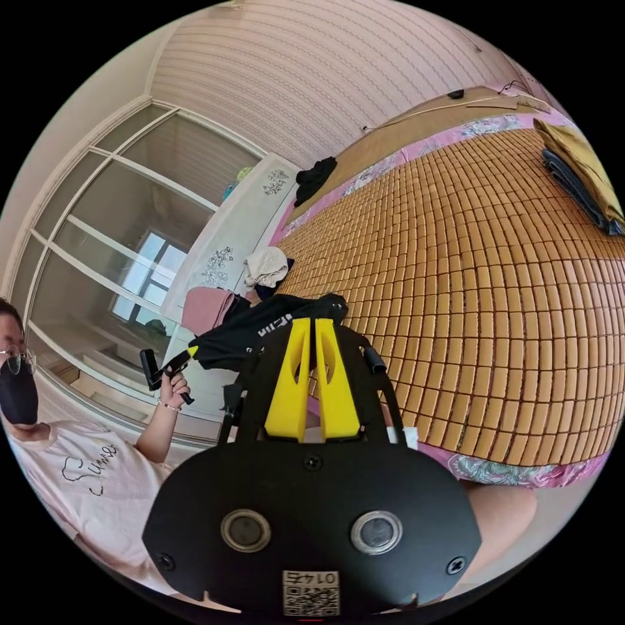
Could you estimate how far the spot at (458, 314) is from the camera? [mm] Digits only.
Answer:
237
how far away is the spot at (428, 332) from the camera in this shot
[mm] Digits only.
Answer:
270
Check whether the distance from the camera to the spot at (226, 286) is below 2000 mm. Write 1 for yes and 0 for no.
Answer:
1
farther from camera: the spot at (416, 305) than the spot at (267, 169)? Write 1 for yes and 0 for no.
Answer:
0
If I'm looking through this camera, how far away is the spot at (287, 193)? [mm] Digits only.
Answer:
1514
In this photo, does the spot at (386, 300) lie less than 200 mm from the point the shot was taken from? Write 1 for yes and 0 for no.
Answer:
0
